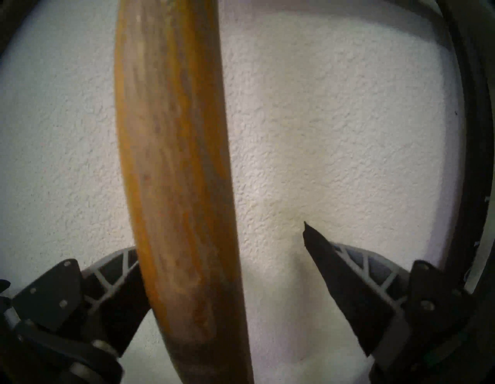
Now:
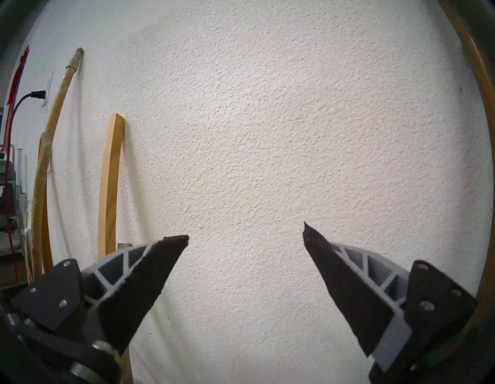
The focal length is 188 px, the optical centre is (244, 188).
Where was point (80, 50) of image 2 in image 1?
out of view
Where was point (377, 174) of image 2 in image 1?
[71, 187]
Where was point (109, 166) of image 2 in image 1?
out of view
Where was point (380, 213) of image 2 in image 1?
[88, 234]
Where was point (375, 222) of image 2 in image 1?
[89, 245]
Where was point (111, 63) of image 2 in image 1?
out of view
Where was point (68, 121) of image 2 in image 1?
out of view
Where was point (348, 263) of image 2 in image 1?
on the gripper
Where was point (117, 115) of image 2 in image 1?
out of view
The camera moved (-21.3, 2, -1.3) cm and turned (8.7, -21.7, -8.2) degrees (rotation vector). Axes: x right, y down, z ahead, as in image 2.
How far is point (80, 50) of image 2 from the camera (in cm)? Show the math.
Match in image 1: out of view, so can't triangulate
Estimated depth ≈ 35.5 cm
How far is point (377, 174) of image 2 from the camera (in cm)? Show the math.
Match in image 1: (71, 187)
Lens distortion: too large to triangulate
Estimated depth ≈ 17.9 cm
